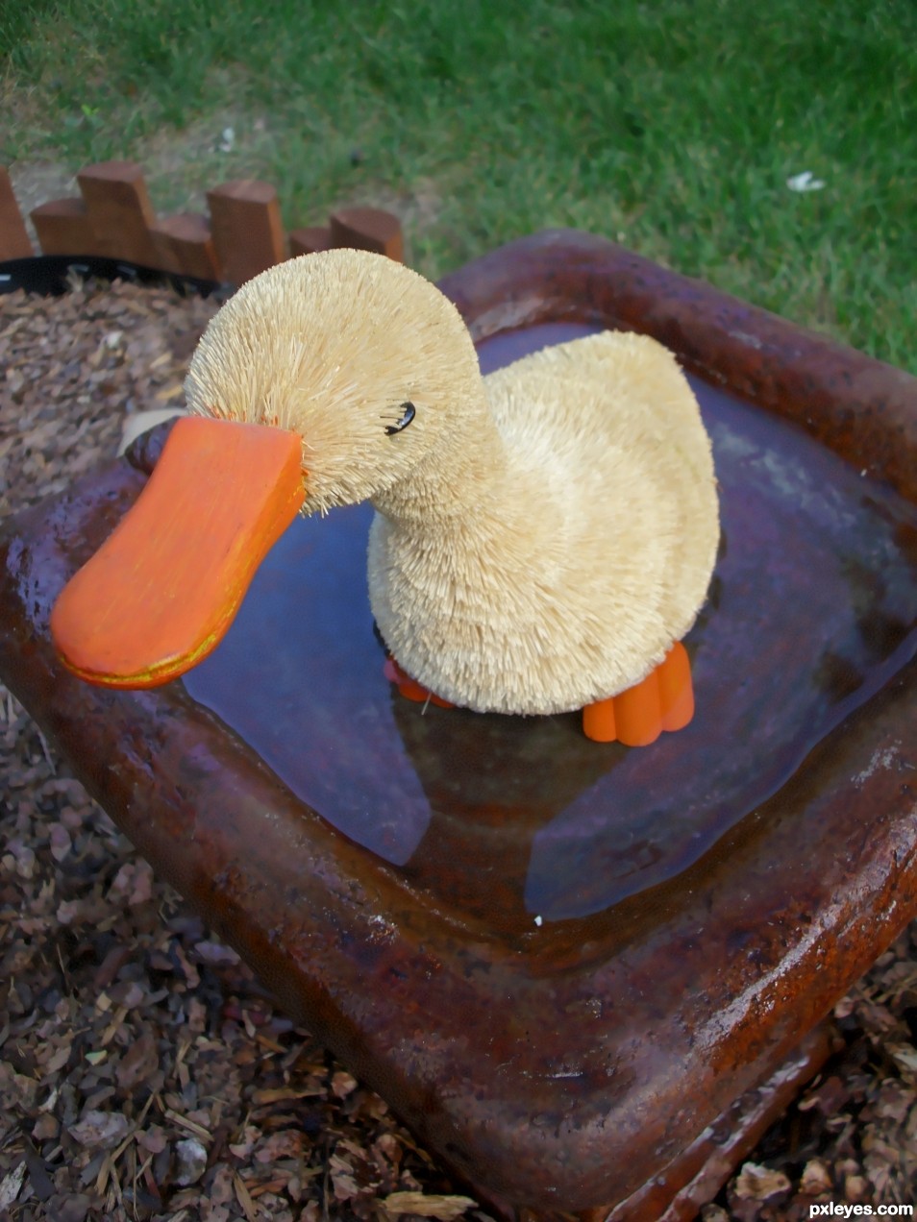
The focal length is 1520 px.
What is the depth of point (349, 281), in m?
0.51
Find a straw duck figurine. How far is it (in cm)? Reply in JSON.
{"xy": [453, 484], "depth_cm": 56.8}
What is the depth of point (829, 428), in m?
0.72
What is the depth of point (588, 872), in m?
0.61
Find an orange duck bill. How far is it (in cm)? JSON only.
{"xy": [180, 553], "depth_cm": 49.2}
